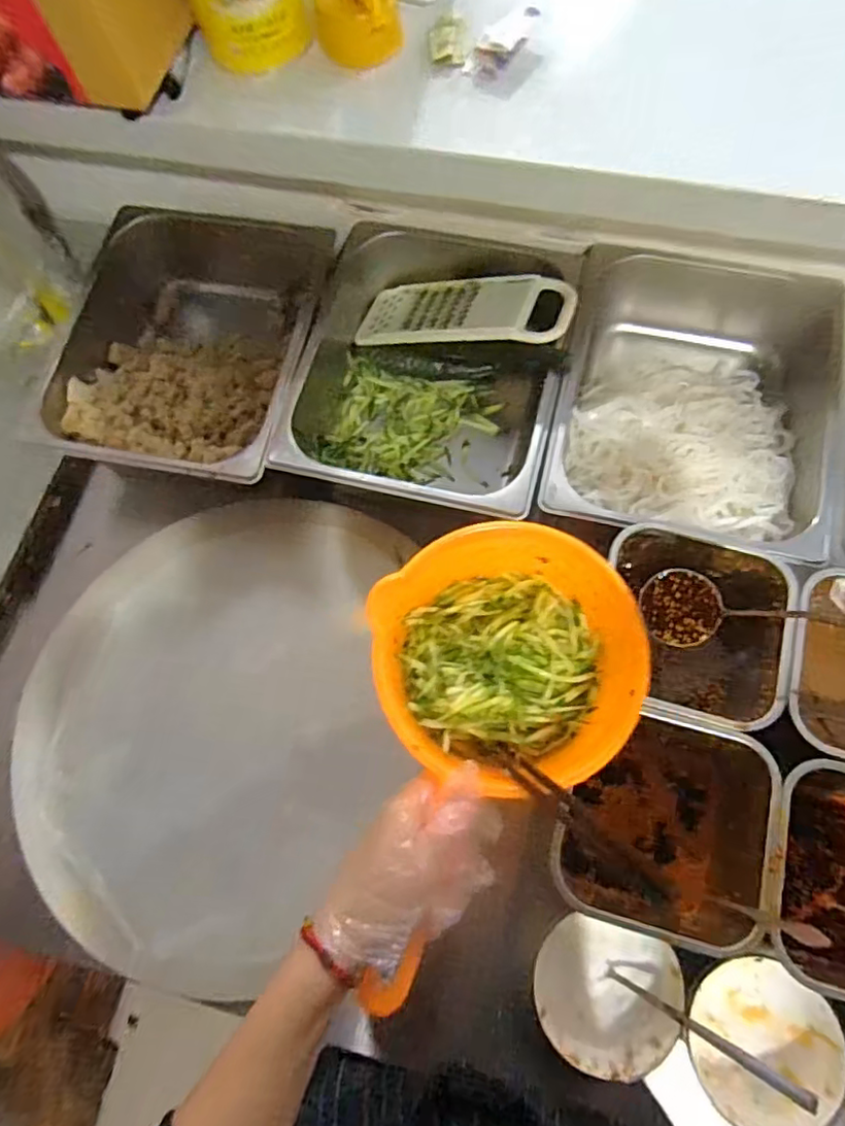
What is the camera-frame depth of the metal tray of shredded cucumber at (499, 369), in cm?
69.2
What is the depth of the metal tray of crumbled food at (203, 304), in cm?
71.9
